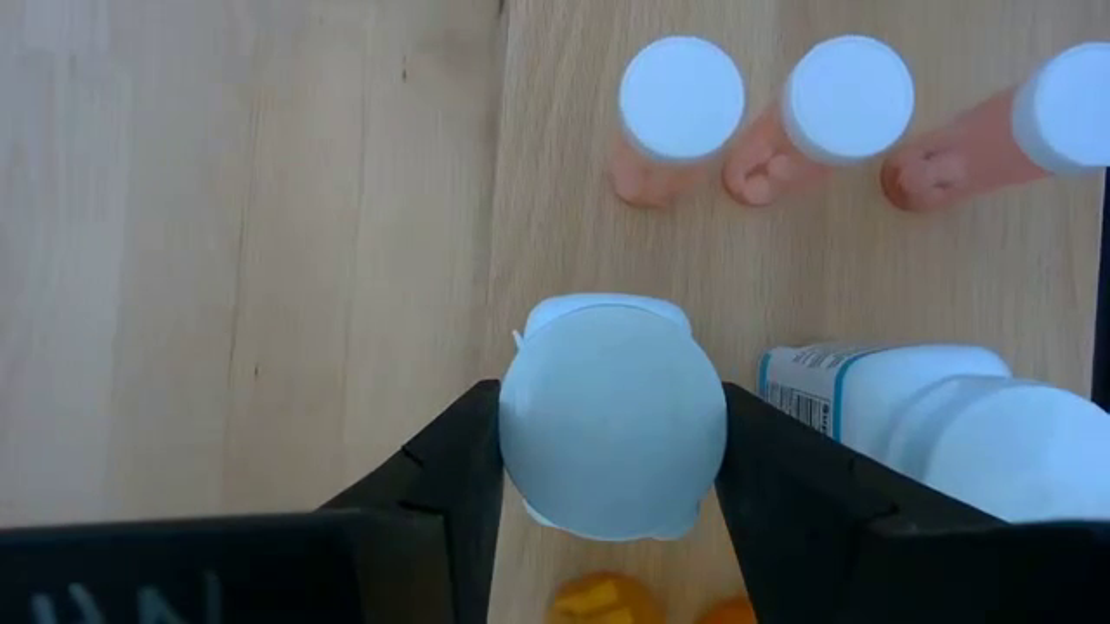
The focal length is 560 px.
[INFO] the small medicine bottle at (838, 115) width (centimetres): 2
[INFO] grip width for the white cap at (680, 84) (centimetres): 3
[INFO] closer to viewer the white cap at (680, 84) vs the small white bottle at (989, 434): small white bottle
